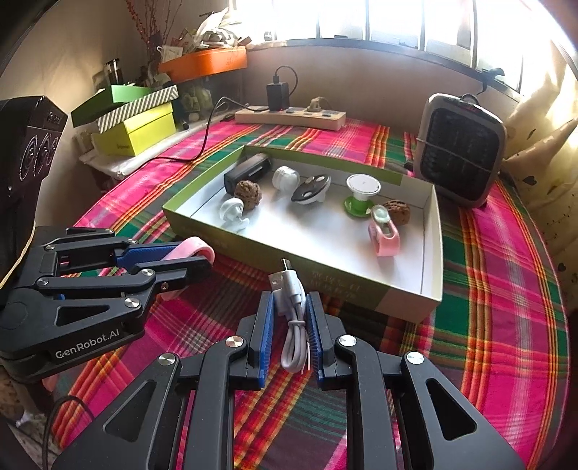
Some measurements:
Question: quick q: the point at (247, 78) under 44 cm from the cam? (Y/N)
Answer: N

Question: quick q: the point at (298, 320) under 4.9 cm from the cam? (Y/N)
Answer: N

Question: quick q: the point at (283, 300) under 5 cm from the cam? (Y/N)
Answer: N

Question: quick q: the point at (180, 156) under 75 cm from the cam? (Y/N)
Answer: Y

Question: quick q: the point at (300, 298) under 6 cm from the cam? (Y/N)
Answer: N

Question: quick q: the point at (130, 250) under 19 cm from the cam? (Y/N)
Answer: Y

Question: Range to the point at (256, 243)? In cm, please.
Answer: About 15.0 cm from the camera.

